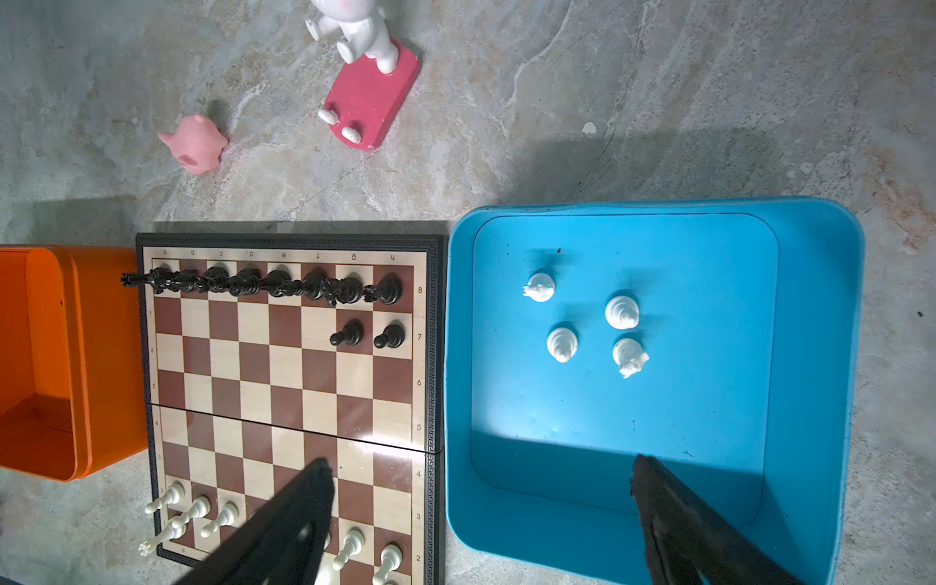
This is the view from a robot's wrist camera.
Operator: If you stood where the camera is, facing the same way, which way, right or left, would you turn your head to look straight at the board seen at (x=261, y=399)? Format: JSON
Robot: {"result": "left"}
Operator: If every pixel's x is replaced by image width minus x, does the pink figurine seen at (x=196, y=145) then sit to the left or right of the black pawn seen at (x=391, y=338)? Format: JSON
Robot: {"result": "right"}
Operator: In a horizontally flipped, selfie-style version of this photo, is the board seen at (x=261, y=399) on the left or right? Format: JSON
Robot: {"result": "right"}
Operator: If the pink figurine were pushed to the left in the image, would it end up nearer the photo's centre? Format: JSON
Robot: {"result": "no"}
